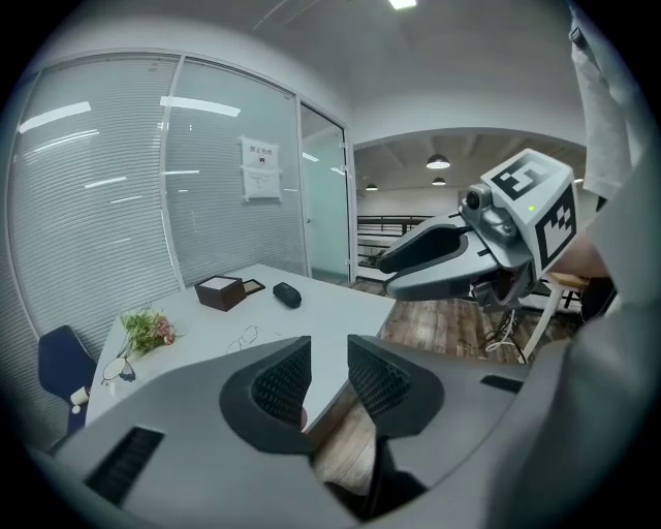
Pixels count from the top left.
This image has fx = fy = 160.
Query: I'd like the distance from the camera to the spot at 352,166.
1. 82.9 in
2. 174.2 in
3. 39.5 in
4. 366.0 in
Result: 1. 82.9 in
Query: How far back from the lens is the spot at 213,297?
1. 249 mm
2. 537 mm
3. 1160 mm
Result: 2. 537 mm
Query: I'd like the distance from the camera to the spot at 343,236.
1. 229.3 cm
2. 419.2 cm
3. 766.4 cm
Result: 1. 229.3 cm
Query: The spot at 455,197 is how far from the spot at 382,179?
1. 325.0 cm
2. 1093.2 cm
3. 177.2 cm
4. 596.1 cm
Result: 3. 177.2 cm
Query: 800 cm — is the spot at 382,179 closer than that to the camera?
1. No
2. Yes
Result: 2. Yes
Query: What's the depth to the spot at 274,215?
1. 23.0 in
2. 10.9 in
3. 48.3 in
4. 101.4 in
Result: 3. 48.3 in
